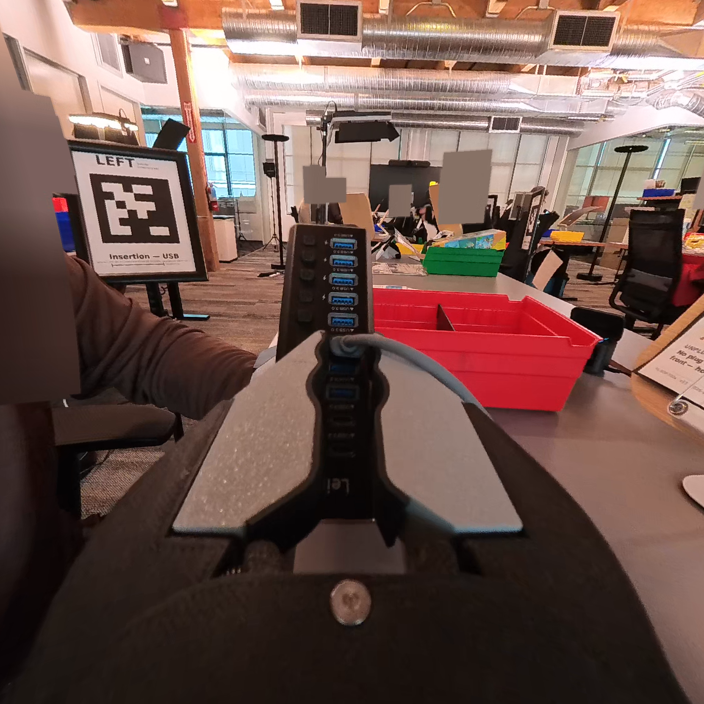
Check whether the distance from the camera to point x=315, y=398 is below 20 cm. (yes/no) yes
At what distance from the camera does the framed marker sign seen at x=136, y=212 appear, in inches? 30.3 in
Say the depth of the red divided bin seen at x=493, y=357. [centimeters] 39.3 cm
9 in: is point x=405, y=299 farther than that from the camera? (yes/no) yes
